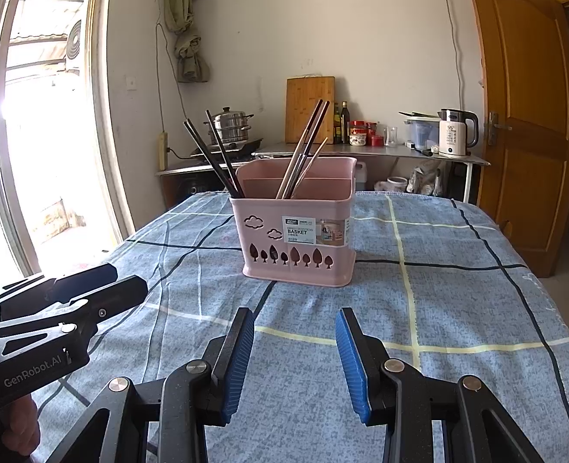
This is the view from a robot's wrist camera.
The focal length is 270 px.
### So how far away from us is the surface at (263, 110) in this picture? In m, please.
roughly 1.665 m

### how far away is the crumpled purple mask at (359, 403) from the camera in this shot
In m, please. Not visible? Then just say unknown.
unknown

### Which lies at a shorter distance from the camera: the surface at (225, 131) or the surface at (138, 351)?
the surface at (138, 351)

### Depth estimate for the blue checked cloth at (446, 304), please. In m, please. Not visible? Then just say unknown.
roughly 0.254 m

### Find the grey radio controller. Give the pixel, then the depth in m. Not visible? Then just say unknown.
unknown

